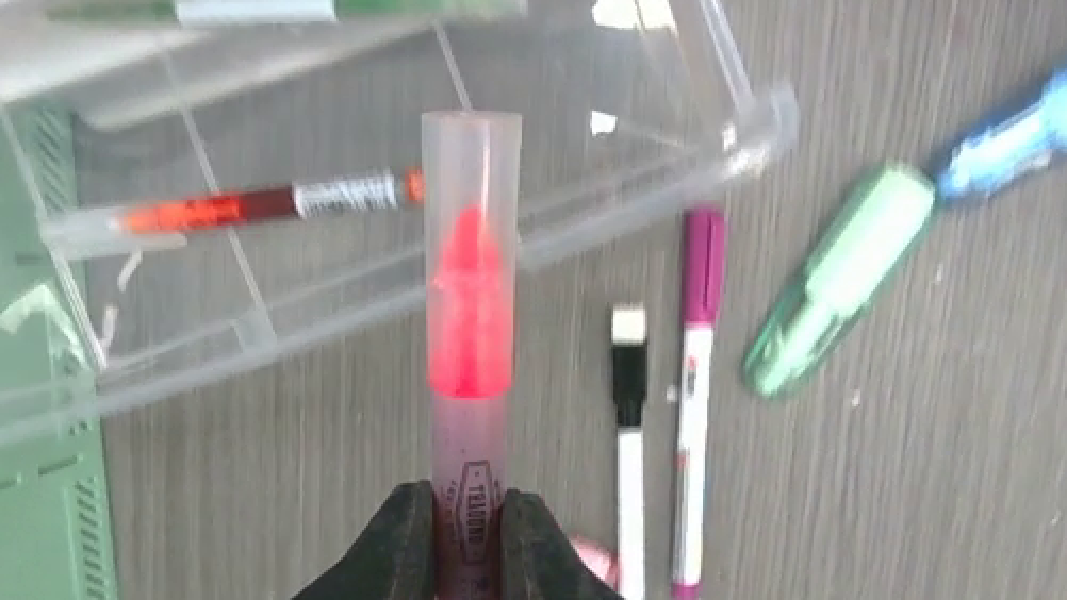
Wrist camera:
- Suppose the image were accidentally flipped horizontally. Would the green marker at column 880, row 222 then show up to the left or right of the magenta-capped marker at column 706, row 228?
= left
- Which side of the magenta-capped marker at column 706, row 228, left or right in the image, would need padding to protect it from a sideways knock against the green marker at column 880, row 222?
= right
